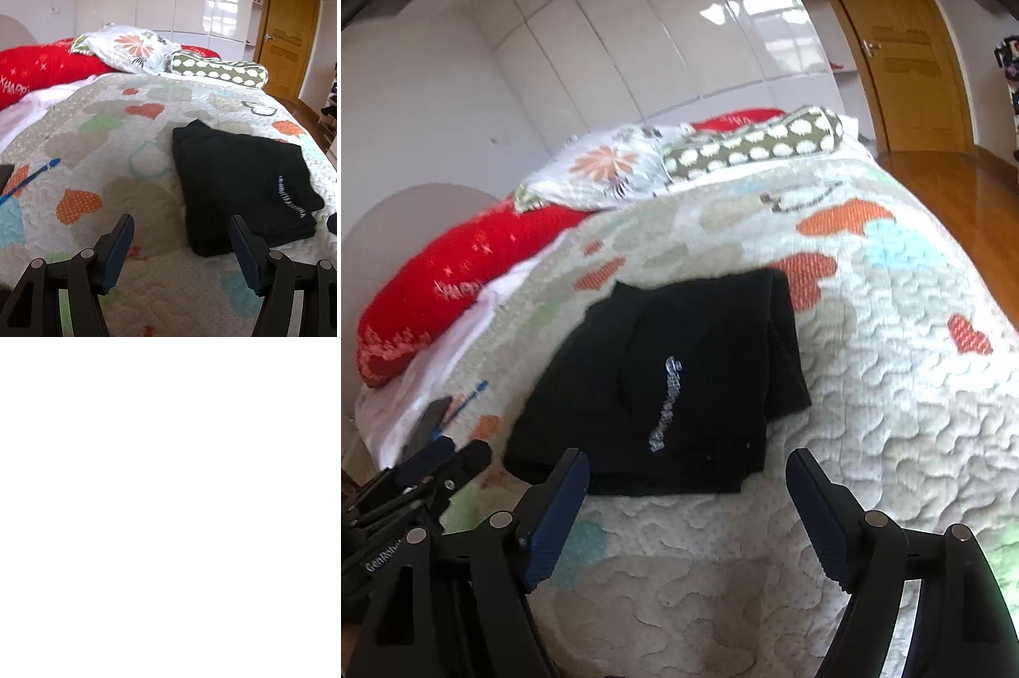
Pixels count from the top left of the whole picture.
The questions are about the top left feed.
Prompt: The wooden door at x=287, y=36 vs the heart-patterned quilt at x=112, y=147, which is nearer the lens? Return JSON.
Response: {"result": "heart-patterned quilt"}

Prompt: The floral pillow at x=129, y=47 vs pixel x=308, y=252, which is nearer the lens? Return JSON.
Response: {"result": "pixel x=308, y=252"}

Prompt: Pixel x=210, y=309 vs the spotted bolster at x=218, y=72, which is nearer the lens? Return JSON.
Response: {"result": "pixel x=210, y=309"}

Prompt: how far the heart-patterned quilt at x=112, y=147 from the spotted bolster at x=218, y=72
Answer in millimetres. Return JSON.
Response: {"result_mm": 574}

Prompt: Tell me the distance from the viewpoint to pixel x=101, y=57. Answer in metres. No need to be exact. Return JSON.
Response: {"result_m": 0.61}

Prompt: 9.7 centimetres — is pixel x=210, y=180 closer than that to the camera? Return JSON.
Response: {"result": false}

